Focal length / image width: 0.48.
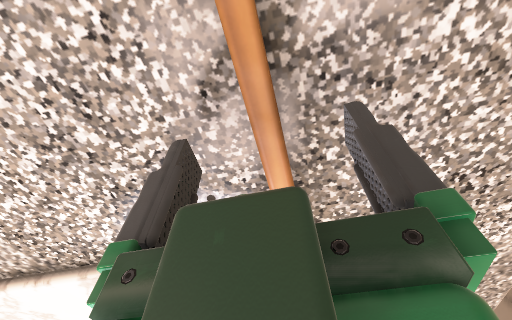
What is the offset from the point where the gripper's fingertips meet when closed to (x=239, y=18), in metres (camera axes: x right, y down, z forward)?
(-0.015, -0.061, -0.028)

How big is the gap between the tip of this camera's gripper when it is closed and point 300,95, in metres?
0.045

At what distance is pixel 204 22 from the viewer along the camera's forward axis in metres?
0.148

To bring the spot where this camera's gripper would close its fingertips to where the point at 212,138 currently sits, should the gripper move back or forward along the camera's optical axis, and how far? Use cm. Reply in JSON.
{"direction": "forward", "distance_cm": 3.9}

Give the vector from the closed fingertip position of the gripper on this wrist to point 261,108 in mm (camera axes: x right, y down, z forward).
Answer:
(-3, -20, 0)

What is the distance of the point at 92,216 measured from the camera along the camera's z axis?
0.820 feet

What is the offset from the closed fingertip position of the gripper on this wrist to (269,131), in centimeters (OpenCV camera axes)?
(0.2, -0.7, 0.9)

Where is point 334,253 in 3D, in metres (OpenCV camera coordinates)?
(0.020, 0.024, 0.064)

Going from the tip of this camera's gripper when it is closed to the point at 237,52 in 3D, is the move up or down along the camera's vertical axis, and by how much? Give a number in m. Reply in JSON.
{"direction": "up", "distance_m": 0.047}

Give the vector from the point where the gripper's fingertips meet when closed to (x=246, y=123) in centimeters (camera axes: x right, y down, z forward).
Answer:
(-1.4, -1.5, 3.1)

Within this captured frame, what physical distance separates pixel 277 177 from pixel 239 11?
0.361 ft

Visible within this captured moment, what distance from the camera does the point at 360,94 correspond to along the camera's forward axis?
176 millimetres

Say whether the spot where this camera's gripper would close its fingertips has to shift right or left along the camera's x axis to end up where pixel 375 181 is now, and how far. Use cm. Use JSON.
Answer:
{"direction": "right", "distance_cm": 4.6}

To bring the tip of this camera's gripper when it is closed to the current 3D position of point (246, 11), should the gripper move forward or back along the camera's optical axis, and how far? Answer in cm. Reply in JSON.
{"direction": "back", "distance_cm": 3.0}

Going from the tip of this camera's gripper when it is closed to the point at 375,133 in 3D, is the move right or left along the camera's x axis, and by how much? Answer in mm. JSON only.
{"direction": "right", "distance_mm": 47}

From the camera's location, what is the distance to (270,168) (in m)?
0.184

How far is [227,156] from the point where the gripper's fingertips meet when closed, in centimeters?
5.9

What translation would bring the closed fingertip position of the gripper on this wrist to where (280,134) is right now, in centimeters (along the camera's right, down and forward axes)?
(1.0, -0.5, 1.1)
